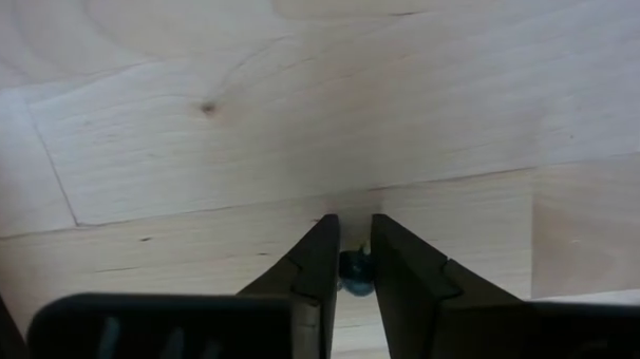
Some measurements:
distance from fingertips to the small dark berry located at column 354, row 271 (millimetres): 13
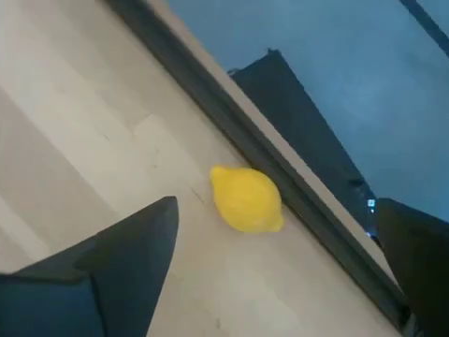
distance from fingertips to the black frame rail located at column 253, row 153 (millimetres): 112
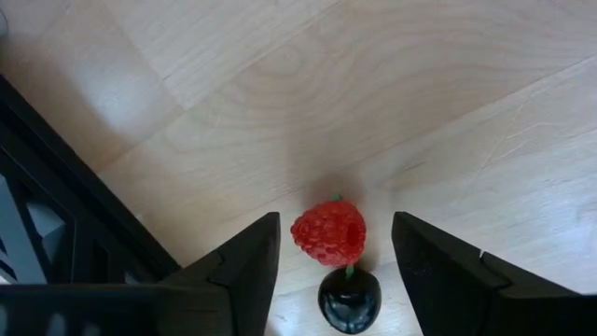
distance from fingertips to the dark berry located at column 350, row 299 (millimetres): 33
